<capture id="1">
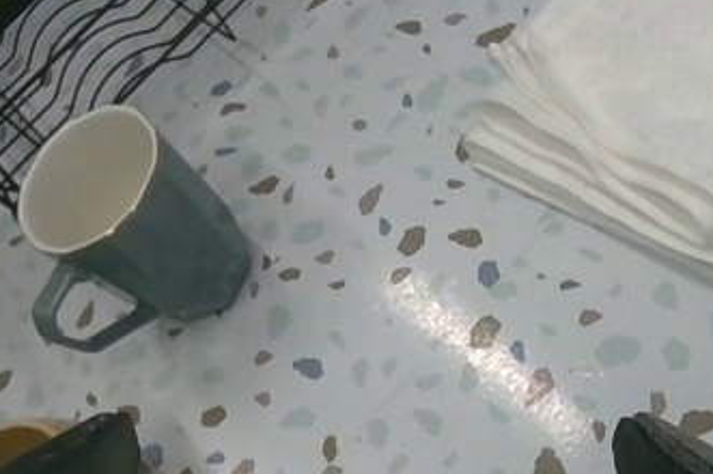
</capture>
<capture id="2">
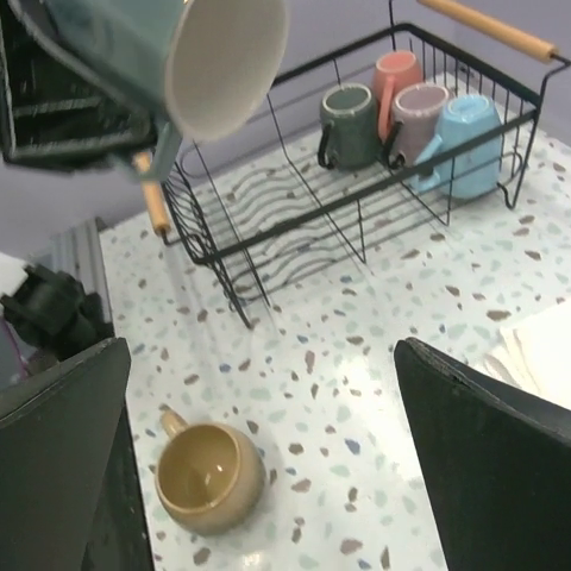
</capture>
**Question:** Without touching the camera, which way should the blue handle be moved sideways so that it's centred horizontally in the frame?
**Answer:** left

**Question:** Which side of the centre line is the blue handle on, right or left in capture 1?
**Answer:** left

